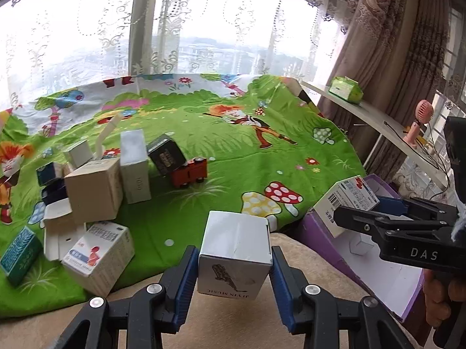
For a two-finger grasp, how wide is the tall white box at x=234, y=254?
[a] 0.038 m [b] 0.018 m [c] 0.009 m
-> [a] 0.038 m
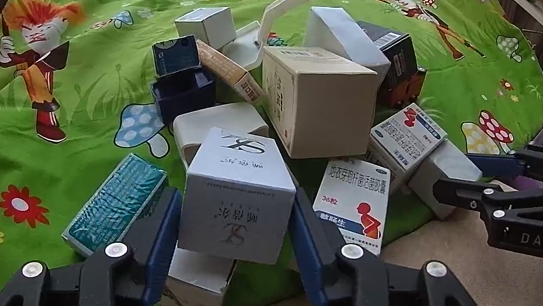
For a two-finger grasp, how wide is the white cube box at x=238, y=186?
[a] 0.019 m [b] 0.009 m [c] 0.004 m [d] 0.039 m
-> [d] 0.039 m
